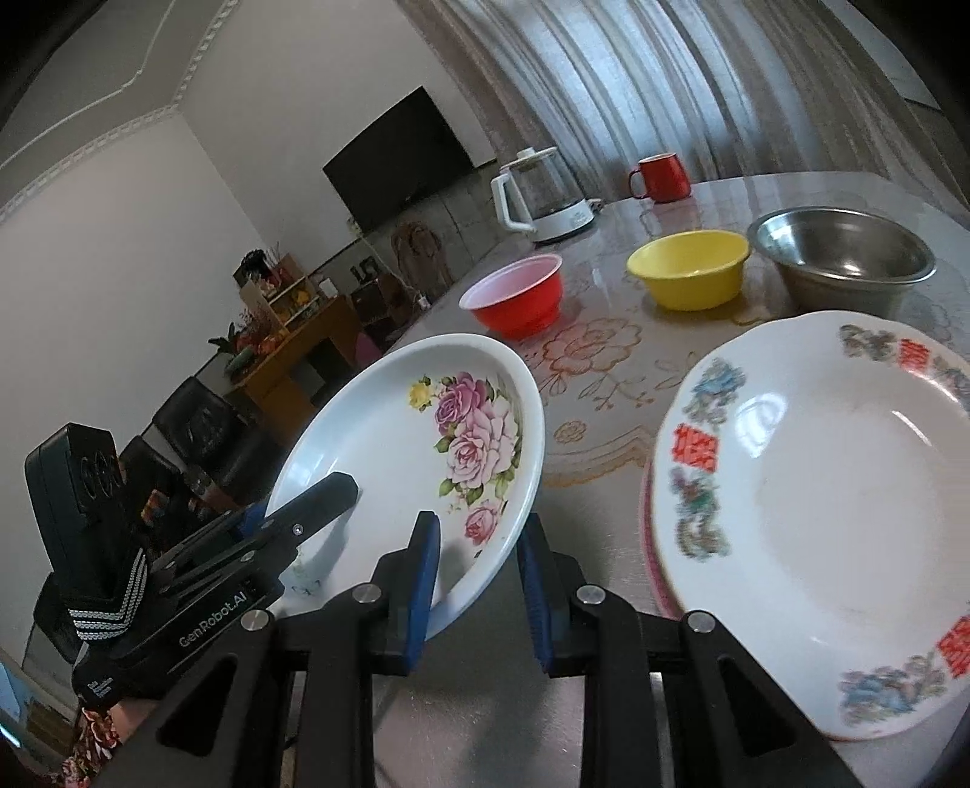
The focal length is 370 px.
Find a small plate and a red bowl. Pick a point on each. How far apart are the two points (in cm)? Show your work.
Small plate: at (439, 428), depth ~ 17.1 cm
Red bowl: at (516, 302), depth ~ 32.9 cm
Difference across the image ~ 12.5 cm
Depth difference = 32.9 - 17.1 = 15.8 cm
Straight-line distance = sqrt(difference across the image**2 + depth difference**2) = sqrt(12.5**2 + 15.8**2) = 20.1 cm
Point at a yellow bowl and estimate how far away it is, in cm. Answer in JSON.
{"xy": [715, 269], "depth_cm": 21.6}
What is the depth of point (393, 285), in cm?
250.4
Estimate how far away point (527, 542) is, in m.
0.101
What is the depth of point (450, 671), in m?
0.148
